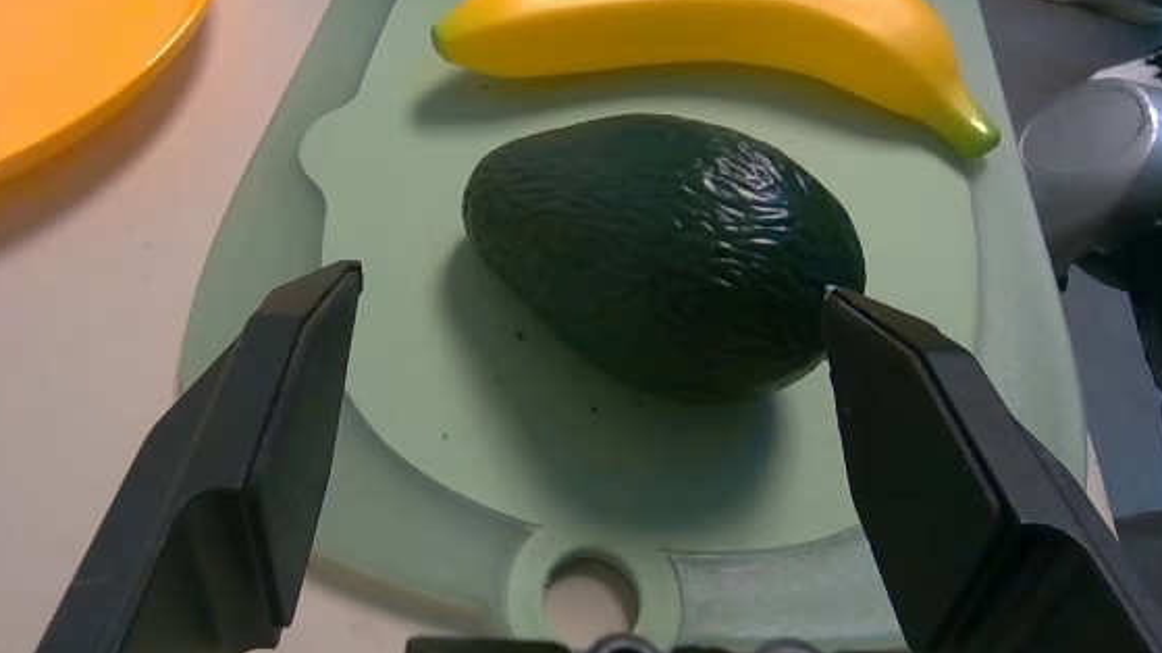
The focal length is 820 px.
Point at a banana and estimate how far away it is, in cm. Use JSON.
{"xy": [815, 13], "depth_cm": 22.0}
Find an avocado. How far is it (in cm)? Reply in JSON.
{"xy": [676, 248], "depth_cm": 14.3}
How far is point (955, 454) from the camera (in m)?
0.09
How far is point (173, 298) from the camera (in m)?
0.20
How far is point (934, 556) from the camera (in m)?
0.09
